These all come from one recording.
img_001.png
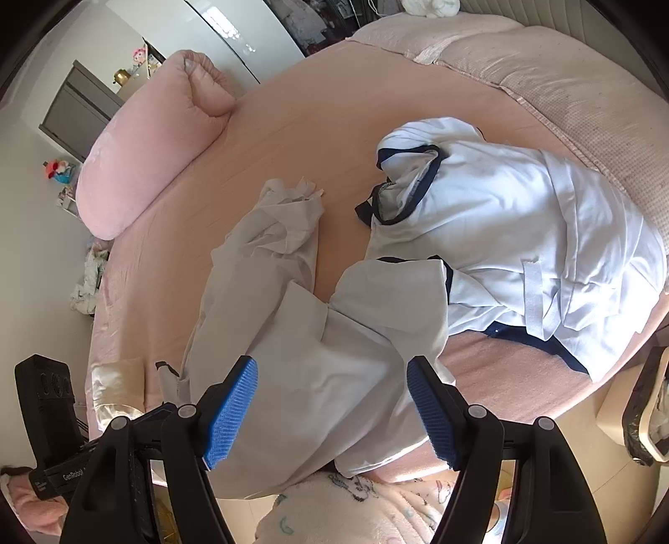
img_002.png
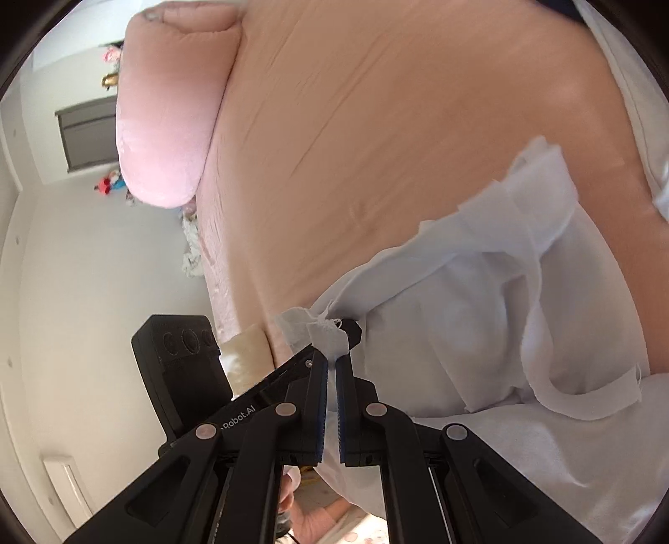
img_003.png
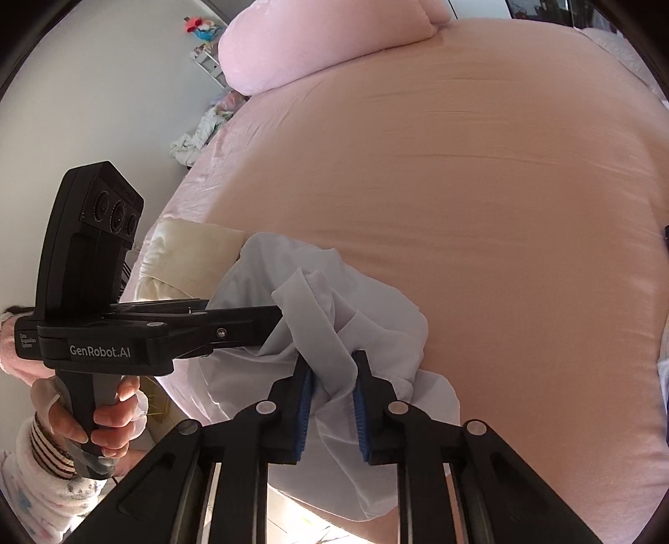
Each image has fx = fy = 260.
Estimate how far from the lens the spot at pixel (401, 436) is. In camera coordinates, the spot at pixel (401, 436) has a depth of 6.7cm.
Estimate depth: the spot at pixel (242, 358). The spot at pixel (242, 358) sits 12.3cm from the camera.
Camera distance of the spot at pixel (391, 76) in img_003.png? The depth of the spot at pixel (391, 76) in img_003.png is 38.1cm.
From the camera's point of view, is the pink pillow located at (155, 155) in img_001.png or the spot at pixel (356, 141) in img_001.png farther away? Looking at the spot at pixel (356, 141) in img_001.png and the pink pillow located at (155, 155) in img_001.png, the one further back is the pink pillow located at (155, 155) in img_001.png.
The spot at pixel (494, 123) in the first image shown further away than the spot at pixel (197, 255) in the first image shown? no
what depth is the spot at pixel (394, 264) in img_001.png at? The spot at pixel (394, 264) in img_001.png has a depth from the camera of 19.7cm.
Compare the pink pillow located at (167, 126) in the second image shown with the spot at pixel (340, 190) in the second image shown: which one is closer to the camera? Comparing the pink pillow located at (167, 126) in the second image shown with the spot at pixel (340, 190) in the second image shown, the nearer to the camera is the spot at pixel (340, 190) in the second image shown.
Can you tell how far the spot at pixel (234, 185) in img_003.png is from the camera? From the lens, the spot at pixel (234, 185) in img_003.png is about 45.8cm away.
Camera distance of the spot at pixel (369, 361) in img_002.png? The distance between the camera and the spot at pixel (369, 361) in img_002.png comes out to 17.0cm.
